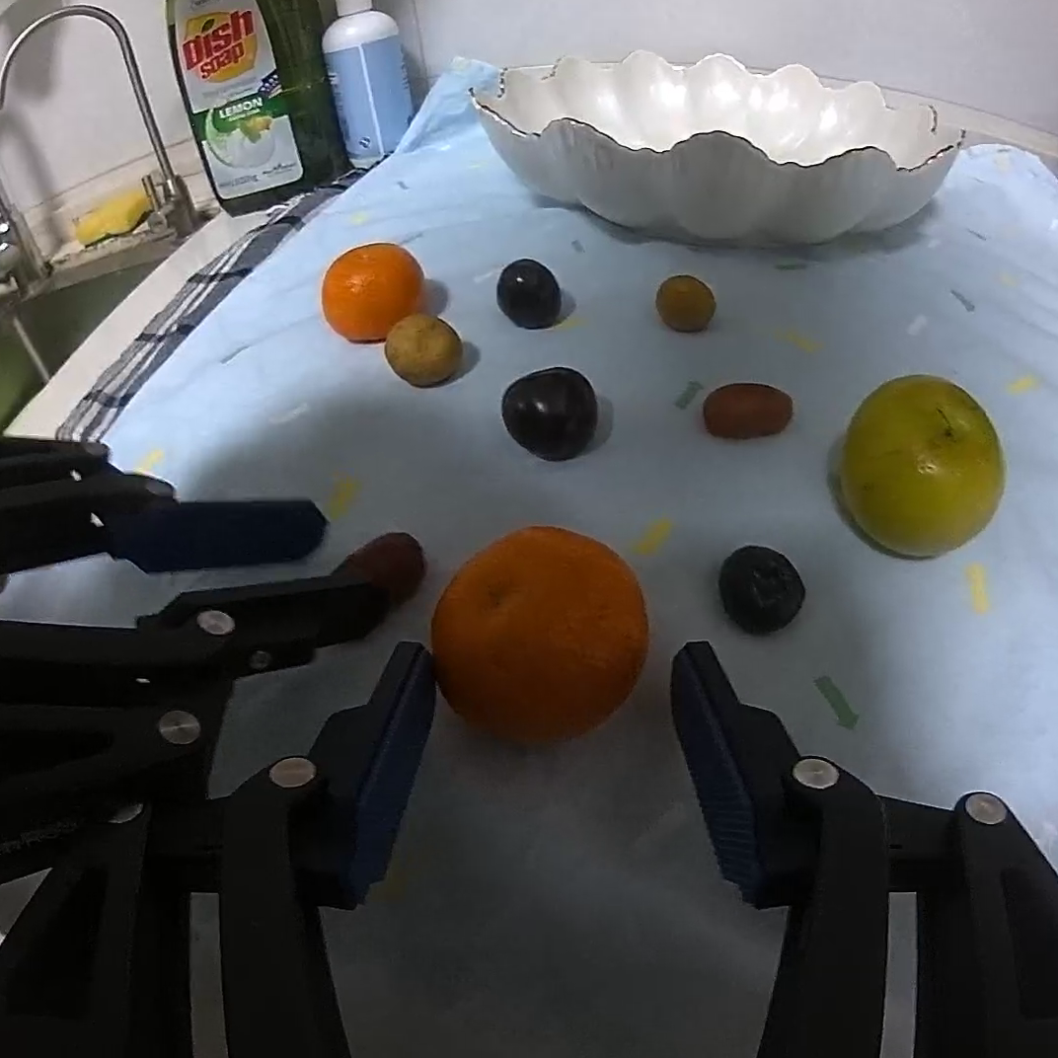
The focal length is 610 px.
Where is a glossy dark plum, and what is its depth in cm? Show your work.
Location: (549, 413)
Opposite edges: (506, 427), (598, 404)
Apparent size = √((598 − 506)² + (427 − 404)²) = 95 px
Physical size ≈ 2.8 cm
Depth = focal length × physical size ÷ apparent size = 610 × 2.8 ÷ 95 = 18.0 cm
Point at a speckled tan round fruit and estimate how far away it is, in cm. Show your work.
Location: (422, 348)
Opposite edges: (394, 371), (454, 331)
Apparent size = √((454 − 394)² + (371 − 331)²) = 72 px
Physical size ≈ 2.6 cm
Depth = focal length × physical size ÷ apparent size = 610 × 2.6 ÷ 72 = 22.0 cm
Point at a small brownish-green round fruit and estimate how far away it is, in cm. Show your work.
Location: (686, 302)
Opposite edges: (655, 303), (716, 303)
Apparent size = 716 − 655 = 61 px
Physical size ≈ 2.3 cm
Depth = focal length × physical size ÷ apparent size = 610 × 2.3 ÷ 61 = 23.0 cm
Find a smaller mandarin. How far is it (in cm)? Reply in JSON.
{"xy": [371, 289], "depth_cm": 22.5}
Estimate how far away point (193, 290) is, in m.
0.306
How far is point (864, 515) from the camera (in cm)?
14.6
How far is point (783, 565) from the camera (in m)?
0.143
